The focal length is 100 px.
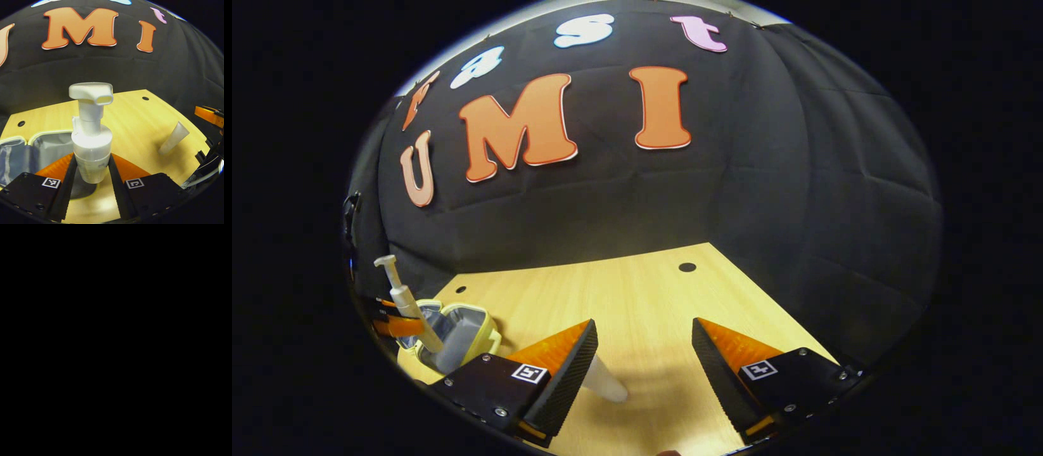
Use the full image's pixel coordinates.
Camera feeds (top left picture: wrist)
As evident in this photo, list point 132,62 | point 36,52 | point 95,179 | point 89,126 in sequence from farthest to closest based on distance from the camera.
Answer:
point 132,62
point 36,52
point 95,179
point 89,126

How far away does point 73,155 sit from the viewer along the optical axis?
0.12 m

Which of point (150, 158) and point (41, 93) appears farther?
point (41, 93)

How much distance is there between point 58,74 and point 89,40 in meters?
0.26

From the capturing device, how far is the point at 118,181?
70mm

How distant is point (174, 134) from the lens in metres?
0.30

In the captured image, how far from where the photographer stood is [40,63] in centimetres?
34.0

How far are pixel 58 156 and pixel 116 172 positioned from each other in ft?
1.05

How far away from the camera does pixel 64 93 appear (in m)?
0.56

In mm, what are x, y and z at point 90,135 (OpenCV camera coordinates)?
(-21, 27, 94)

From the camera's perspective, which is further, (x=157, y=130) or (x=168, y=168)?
(x=157, y=130)

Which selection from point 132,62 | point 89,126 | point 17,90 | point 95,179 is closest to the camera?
point 89,126

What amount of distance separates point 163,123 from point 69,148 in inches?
19.78

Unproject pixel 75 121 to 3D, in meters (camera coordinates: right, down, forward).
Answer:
(-0.037, 0.011, 0.096)

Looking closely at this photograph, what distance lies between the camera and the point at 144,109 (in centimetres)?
61.2

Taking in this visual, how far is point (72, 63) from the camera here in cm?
41.7

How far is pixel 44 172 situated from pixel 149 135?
45.3 centimetres

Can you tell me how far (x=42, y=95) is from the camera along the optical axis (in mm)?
497

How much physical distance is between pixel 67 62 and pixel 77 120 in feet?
1.51

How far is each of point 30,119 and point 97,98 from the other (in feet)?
2.06

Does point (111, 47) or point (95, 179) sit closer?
point (95, 179)

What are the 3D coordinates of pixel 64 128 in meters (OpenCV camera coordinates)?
(-0.235, 0.092, 0.451)

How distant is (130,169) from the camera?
0.09 metres
